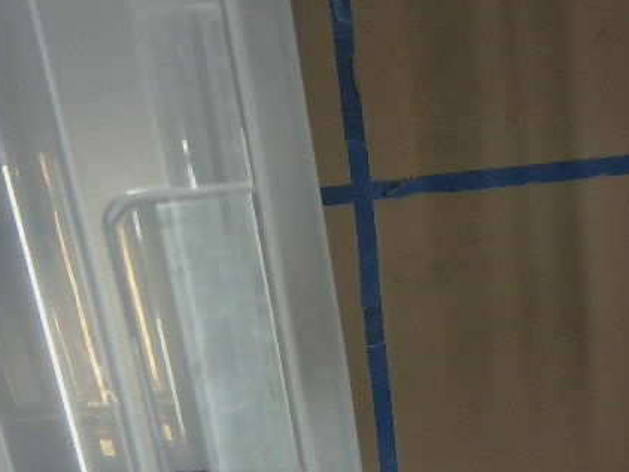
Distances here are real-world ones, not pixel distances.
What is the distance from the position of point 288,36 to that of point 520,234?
19.9cm

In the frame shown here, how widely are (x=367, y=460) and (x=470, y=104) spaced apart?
0.205 meters

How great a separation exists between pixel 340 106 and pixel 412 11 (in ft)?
0.186

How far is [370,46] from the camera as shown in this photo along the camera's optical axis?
0.334 metres

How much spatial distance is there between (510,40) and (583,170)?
2.97 inches

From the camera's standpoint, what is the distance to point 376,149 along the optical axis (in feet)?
1.138

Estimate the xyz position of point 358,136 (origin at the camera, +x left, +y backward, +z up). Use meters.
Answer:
(-0.022, -0.346, 0.050)

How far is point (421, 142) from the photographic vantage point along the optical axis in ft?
1.130

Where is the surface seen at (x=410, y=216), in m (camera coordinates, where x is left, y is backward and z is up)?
(-0.050, -0.355, 0.010)

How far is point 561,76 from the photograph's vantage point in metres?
0.332

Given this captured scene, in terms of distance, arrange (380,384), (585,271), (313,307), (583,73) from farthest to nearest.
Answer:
(380,384)
(585,271)
(583,73)
(313,307)

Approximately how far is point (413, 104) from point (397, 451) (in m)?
0.194

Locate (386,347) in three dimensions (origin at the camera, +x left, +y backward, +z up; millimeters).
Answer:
(-39, -374, -61)

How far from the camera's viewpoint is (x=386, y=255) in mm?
361

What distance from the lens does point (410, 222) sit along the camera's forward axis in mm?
355

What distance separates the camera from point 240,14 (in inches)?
7.59

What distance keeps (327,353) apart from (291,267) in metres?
0.029

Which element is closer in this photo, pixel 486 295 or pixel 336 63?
pixel 336 63

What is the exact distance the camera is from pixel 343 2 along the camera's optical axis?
0.330 metres

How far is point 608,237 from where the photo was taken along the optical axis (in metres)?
0.351

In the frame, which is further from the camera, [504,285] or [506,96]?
[504,285]

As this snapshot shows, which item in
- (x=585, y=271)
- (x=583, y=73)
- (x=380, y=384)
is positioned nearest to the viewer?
(x=583, y=73)
